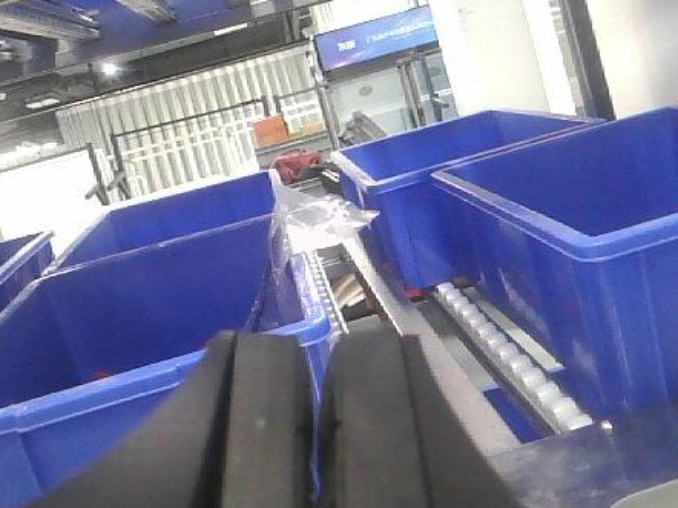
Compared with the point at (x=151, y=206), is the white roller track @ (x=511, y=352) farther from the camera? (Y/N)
N

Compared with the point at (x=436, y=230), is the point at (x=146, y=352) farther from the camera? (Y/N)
Y

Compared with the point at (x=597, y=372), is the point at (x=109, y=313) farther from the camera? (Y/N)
Y

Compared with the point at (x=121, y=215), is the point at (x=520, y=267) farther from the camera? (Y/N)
N

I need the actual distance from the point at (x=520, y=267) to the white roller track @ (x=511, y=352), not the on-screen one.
12.7 centimetres

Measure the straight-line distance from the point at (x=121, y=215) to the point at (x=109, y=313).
34.9 centimetres

